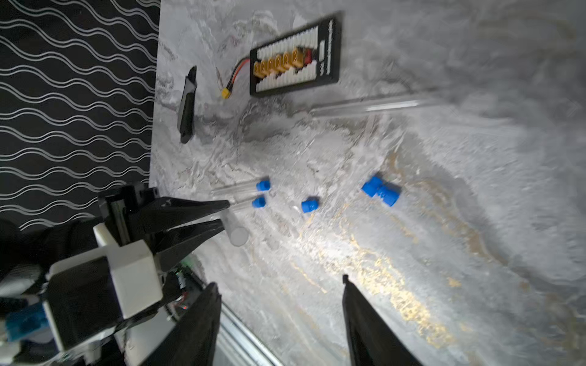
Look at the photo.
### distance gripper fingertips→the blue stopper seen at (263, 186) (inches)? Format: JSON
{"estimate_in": 9.6}

